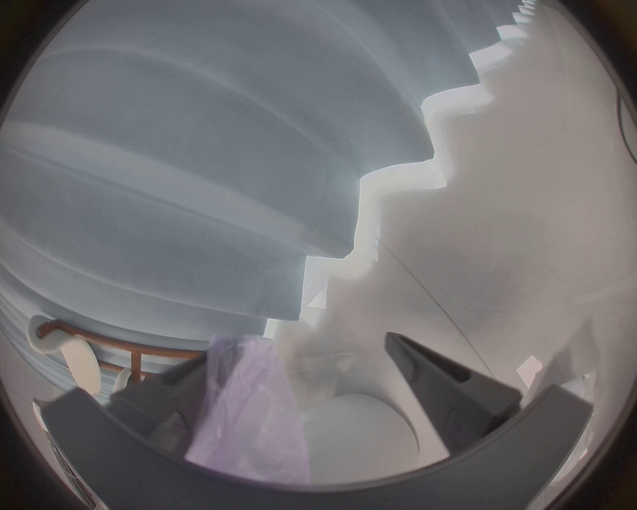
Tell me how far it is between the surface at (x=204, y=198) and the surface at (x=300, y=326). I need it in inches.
I'd say 13.2 in.
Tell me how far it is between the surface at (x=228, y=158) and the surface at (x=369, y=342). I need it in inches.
I'd say 12.2 in.
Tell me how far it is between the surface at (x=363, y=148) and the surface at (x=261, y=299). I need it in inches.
I'd say 11.9 in.
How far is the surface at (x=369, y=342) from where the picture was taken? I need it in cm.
I'd estimate 24.9 cm.
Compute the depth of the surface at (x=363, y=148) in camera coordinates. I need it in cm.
I'd estimate 23.1 cm.
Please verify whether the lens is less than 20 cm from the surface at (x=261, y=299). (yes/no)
No
